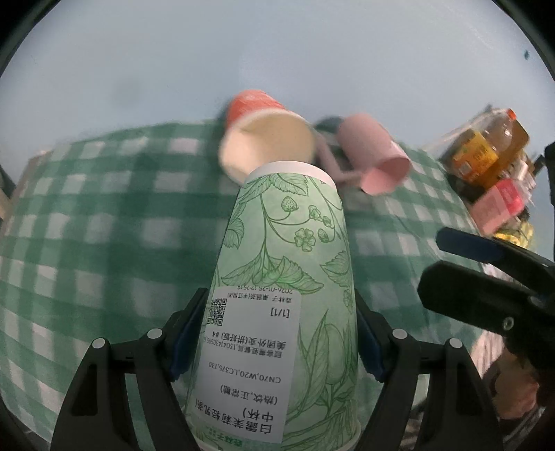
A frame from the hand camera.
### Given 6in, is pixel [221, 301] nearer the camera than that? Reply YES or NO.
YES

### Given 6in, is pixel [344, 347] nearer the camera than that? Reply YES or NO.
YES

### Given 4.7in, is pixel [173, 364] nearer the camera than that? Reply YES or NO.
YES

### Given 0.9in, is pixel [340, 386] nearer the camera than that? Reply YES or NO.
NO

### Given 20in, is pixel [296, 144] nearer the camera than that? Reply YES or NO.
YES

